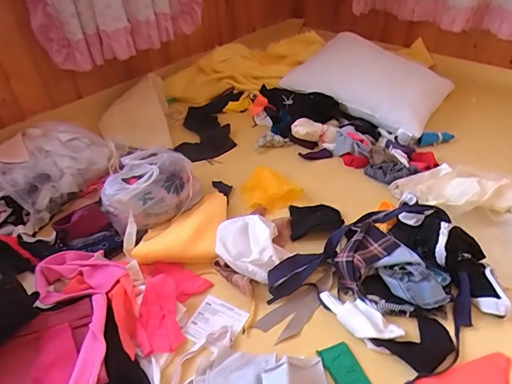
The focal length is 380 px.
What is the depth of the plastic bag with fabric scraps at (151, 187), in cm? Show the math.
Edge pixels: (101, 207), (192, 168)
True size ≈ 23.7 cm
Size in the image = √((192 − 101)² + (207 − 168)²) = 99 px
Depth = focal length × true size / size in the image = 380 × 23.7 / 99 = 91.0 cm
